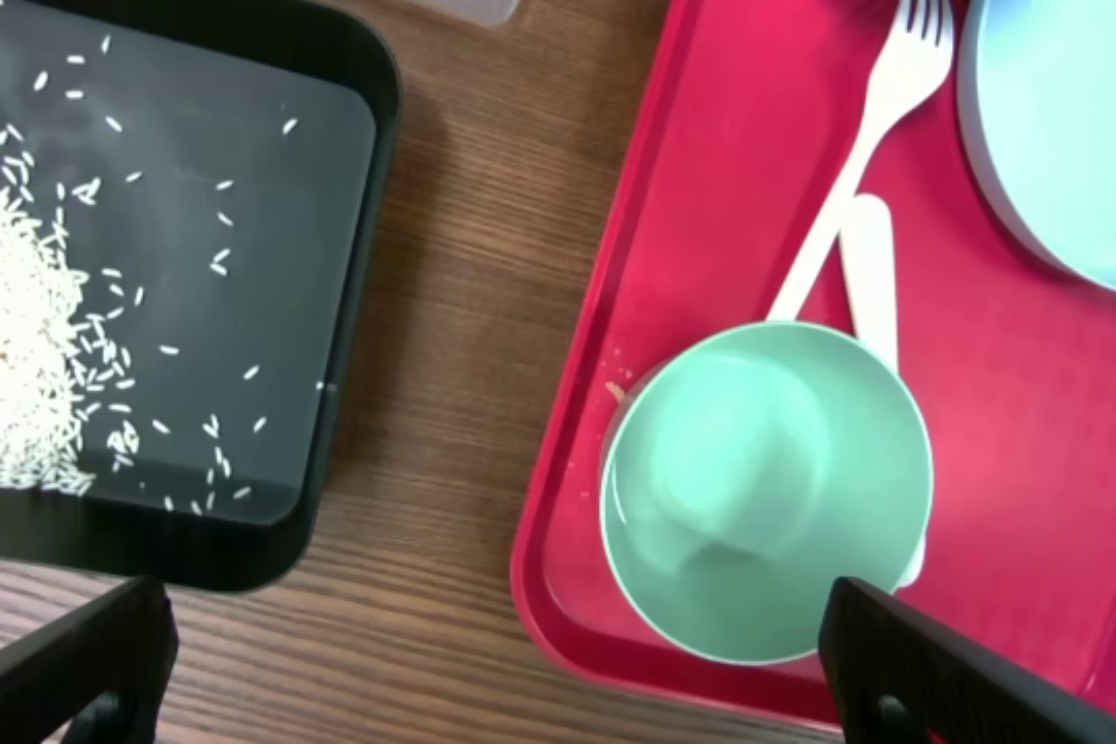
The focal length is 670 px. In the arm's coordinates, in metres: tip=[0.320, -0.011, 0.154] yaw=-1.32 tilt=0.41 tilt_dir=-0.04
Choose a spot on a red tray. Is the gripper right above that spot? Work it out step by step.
Red tray: at (1032, 352)
Going straight down, the gripper lands at: (446, 434)
Error right in the image ≈ 0.254 m
Error up in the image ≈ 0.035 m
Image right, in the arm's axes = (cos(yaw), sin(yaw)) = (cos(-1.32), sin(-1.32)) = (0.248, -0.969)
Image up, in the arm's axes = (-sin(yaw), cos(yaw)) = (0.969, 0.248)
Move = error right × image right + error up × image up = 0.254 × (0.248, -0.969) + 0.035 × (0.969, 0.248) = (0.097, -0.237) m
New position = tip + move = (0.320, -0.011) + (0.097, -0.237) = (0.417, -0.248) m
Distance to move = √(0.097² + (-0.237)²) = 0.256 m
Lined up (within 0.02 m)? 0.256 ≥ 0.02, so no
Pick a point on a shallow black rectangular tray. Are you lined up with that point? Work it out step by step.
Shallow black rectangular tray: at (104, 536)
Going straight down, the gripper lands at: (446, 434)
Error right in the image ≈ -0.118 m
Error up in the image ≈ -0.032 m
Image right, in the arm's axes = (cos(yaw), sin(yaw)) = (cos(-1.32), sin(-1.32)) = (0.248, -0.969)
Image up, in the arm's axes = (-sin(yaw), cos(yaw)) = (0.969, 0.248)
Move = error right × image right + error up × image up = -0.118 × (0.248, -0.969) + (-0.032) × (0.969, 0.248) = (-0.060, 0.106) m
New position = tip + move = (0.320, -0.011) + (-0.060, 0.106) = (0.260, 0.095) m
Distance to move = √((-0.060)² + 0.106²) = 0.122 m
Lined up (within 0.02 m)? 0.122 ≥ 0.02, so no
